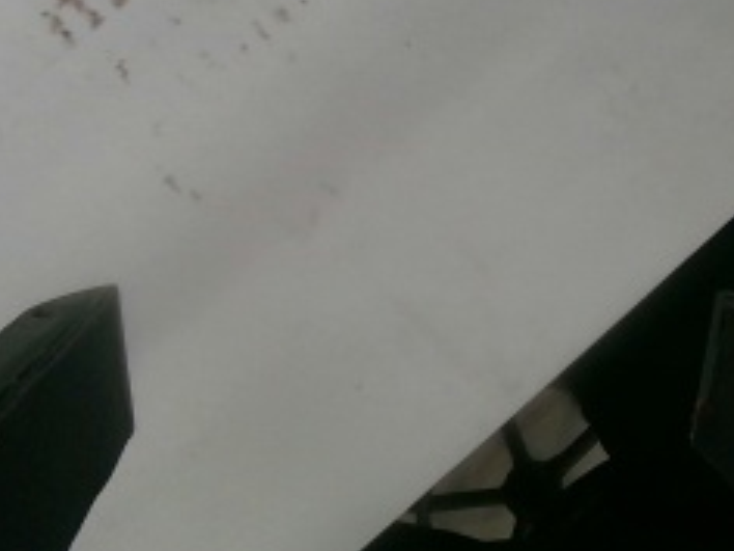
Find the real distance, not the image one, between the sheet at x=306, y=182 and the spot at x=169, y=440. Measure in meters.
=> 0.115 m
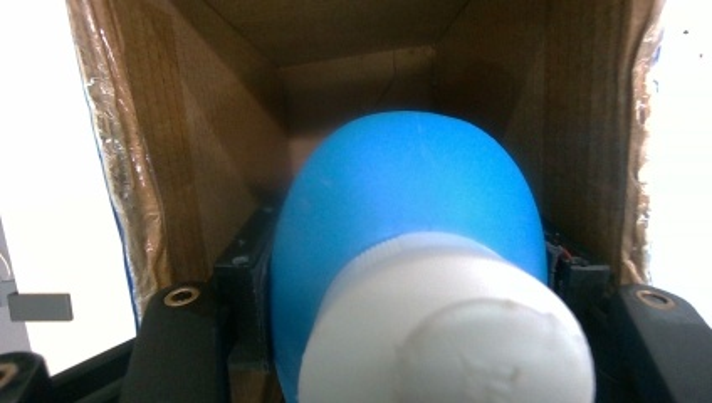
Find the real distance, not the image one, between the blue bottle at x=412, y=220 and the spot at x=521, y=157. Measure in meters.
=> 0.045 m
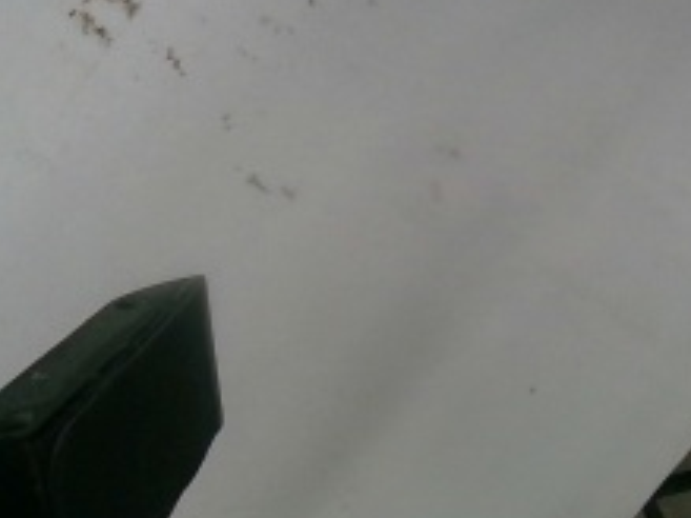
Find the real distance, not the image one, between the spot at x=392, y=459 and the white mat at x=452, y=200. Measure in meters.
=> 0.086 m
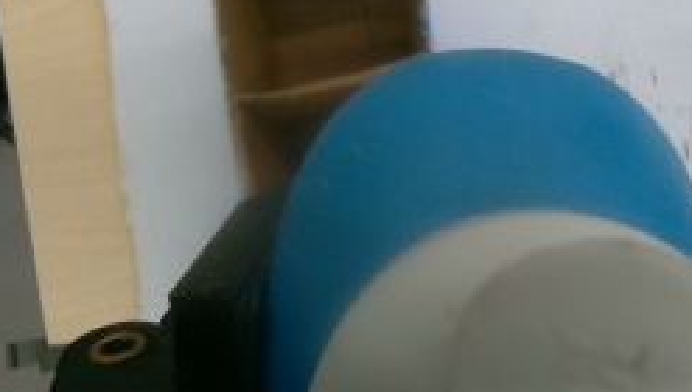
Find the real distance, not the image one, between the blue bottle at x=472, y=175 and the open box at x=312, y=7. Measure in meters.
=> 0.410 m
